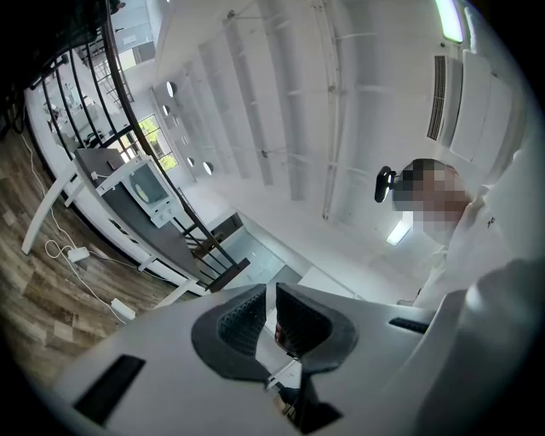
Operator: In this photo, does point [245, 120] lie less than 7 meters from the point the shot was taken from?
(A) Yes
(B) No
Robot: A
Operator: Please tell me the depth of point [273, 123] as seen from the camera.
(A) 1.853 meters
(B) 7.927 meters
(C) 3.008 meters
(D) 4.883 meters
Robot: C
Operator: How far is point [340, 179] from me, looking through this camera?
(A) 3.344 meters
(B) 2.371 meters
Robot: B
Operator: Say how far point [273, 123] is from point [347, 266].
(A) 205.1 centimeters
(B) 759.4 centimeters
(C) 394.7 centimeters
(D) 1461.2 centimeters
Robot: C
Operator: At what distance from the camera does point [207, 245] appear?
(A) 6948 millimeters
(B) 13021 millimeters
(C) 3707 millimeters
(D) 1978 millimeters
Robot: C
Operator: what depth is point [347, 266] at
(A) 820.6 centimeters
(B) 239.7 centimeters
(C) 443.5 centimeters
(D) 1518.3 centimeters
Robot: B
